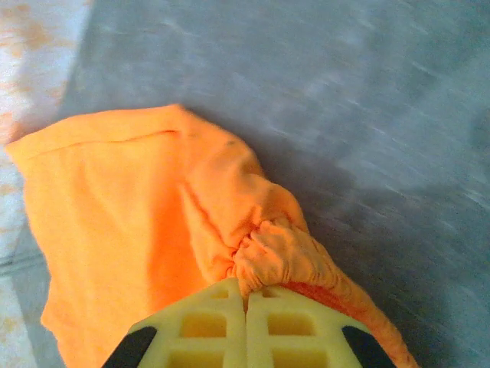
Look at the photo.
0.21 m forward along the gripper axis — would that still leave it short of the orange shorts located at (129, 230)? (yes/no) No.
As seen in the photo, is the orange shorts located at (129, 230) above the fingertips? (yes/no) Yes.
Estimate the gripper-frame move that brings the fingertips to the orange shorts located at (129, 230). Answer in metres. 0.09 left, 0.07 down and 0.13 forward
